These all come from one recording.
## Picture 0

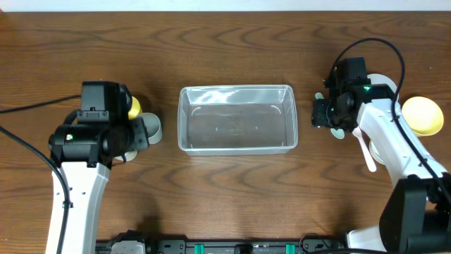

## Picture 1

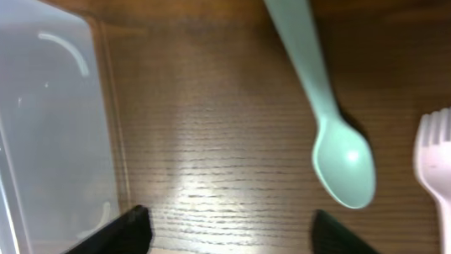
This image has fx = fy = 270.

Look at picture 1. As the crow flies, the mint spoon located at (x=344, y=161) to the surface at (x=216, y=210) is 90 mm.
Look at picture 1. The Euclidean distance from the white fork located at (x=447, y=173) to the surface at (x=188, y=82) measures 167 mm.
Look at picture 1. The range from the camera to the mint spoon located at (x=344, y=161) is 163 mm.
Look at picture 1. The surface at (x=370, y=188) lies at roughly 162 mm from the camera.
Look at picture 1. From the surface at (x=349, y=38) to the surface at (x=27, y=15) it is 199 mm.
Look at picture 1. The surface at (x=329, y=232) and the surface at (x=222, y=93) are 107 mm apart.
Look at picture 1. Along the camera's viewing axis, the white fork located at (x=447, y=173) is 162 mm out.
